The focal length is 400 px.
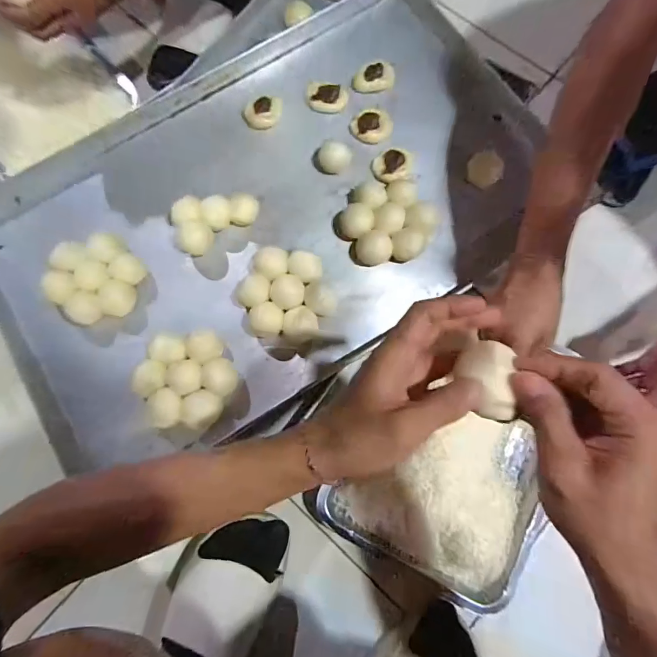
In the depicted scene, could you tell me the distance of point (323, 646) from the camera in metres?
0.493

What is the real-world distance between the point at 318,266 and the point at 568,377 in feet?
1.067

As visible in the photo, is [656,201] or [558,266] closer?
[558,266]

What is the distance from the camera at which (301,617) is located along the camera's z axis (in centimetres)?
50.5

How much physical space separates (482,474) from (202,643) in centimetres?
36.5

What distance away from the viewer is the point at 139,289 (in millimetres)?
511

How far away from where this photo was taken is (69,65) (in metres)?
0.626

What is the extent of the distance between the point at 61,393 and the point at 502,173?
0.618 meters

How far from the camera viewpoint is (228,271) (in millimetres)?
531

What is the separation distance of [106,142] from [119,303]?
232mm

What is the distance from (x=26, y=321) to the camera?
0.494 metres

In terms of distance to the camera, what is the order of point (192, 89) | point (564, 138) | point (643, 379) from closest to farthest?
1. point (564, 138)
2. point (643, 379)
3. point (192, 89)

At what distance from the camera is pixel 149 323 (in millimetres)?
511

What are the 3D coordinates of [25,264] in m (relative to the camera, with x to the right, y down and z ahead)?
(-0.385, -0.081, 0.510)

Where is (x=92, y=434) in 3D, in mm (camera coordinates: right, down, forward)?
(-290, 130, 492)

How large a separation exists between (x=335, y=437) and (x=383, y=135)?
455mm

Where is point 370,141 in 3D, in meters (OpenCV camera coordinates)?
(0.058, -0.257, 0.551)

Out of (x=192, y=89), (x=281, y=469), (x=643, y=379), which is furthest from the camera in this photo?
(x=192, y=89)

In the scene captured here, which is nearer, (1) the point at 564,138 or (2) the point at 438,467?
(1) the point at 564,138

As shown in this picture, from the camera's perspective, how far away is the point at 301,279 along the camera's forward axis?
495 mm

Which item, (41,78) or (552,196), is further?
(41,78)

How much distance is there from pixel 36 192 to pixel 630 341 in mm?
854

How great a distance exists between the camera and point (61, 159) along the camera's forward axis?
54.8 centimetres
